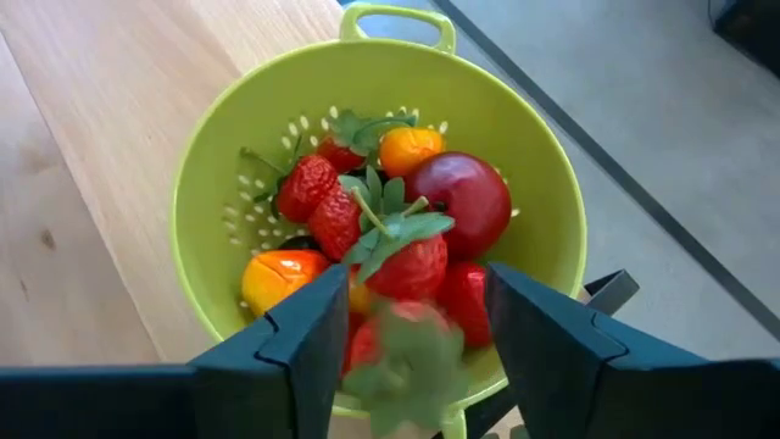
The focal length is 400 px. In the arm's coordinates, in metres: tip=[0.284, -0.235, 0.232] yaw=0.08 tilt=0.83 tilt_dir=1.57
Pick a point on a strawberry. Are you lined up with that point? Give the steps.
Strawberry: at (461, 290)
Spot straight below the gripper: (410, 307)
Offset right in the image ≈ 0.020 m
Offset up in the image ≈ 0.008 m
Image right, in the arm's axes = (cos(yaw), sin(yaw)) = (cos(0.08), sin(0.08)) = (0.997, 0.080)
Image up, in the arm's axes = (-sin(yaw), cos(yaw)) = (-0.080, 0.997)
Move = offset right × image right + offset up × image up = 0.020 × (0.997, 0.080) + 0.008 × (-0.080, 0.997) = (0.019, 0.010) m
New position = tip + move = (0.284, -0.235) + (0.019, 0.010) = (0.303, -0.225) m
Distance to move = √(0.019² + 0.010²) = 0.021 m
Lined up (within 0.02 m)? 0.021 ≥ 0.02, so no
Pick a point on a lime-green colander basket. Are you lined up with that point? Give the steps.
Lime-green colander basket: at (378, 77)
Spot straight below the gripper: (410, 307)
Offset right in the image ≈ -0.011 m
Offset up in the image ≈ 0.110 m
Image right, in the arm's axes = (cos(yaw), sin(yaw)) = (cos(0.08), sin(0.08)) = (0.997, 0.080)
Image up, in the arm's axes = (-sin(yaw), cos(yaw)) = (-0.080, 0.997)
Move = offset right × image right + offset up × image up = -0.011 × (0.997, 0.080) + 0.110 × (-0.080, 0.997) = (-0.020, 0.109) m
New position = tip + move = (0.284, -0.235) + (-0.020, 0.109) = (0.264, -0.126) m
Distance to move = √((-0.020)² + 0.109²) = 0.111 m
Lined up (within 0.02 m)? 0.111 ≥ 0.02, so no
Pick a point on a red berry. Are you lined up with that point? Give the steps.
Red berry: at (307, 184)
Spot straight below the gripper: (410, 307)
Offset right in the image ≈ -0.041 m
Offset up in the image ≈ 0.056 m
Image right, in the arm's axes = (cos(yaw), sin(yaw)) = (cos(0.08), sin(0.08)) = (0.997, 0.080)
Image up, in the arm's axes = (-sin(yaw), cos(yaw)) = (-0.080, 0.997)
Move = offset right × image right + offset up × image up = -0.041 × (0.997, 0.080) + 0.056 × (-0.080, 0.997) = (-0.045, 0.053) m
New position = tip + move = (0.284, -0.235) + (-0.045, 0.053) = (0.239, -0.182) m
Distance to move = √((-0.045)² + 0.053²) = 0.070 m
Lined up (within 0.02 m)? 0.070 ≥ 0.02, so no
